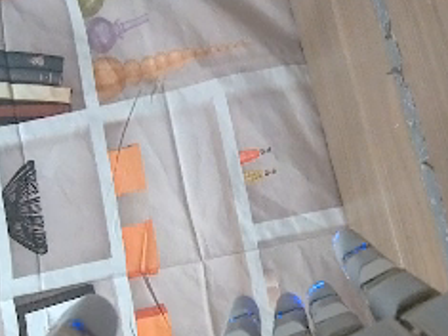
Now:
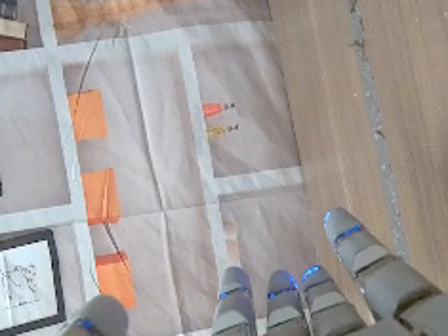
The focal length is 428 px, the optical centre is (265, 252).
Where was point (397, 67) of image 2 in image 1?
[442, 89]
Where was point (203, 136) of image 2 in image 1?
[240, 182]
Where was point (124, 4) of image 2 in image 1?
[161, 62]
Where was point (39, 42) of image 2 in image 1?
[82, 105]
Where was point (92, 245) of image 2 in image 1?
[132, 298]
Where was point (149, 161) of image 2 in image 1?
[187, 211]
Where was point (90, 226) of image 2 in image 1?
[130, 279]
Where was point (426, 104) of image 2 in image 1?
out of view
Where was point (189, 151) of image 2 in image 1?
[227, 199]
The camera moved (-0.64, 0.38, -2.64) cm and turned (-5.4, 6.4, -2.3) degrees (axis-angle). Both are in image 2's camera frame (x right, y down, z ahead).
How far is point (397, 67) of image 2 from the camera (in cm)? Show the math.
In image 1: (442, 89)
Lens distortion: small, but non-square pixels can throw off triangulation
Depth by eye ≈ 24.9 cm
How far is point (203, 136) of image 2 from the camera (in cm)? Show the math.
In image 1: (240, 182)
Lens distortion: small, but non-square pixels can throw off triangulation
Depth by eye ≈ 53.0 cm
